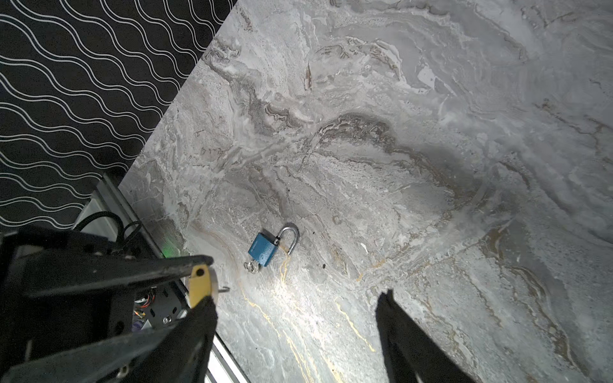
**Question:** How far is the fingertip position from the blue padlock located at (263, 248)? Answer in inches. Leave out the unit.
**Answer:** 10

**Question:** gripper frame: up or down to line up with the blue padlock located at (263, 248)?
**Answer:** down

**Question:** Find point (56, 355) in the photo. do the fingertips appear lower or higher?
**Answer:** higher

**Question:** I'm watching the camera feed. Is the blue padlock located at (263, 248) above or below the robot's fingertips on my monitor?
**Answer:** above

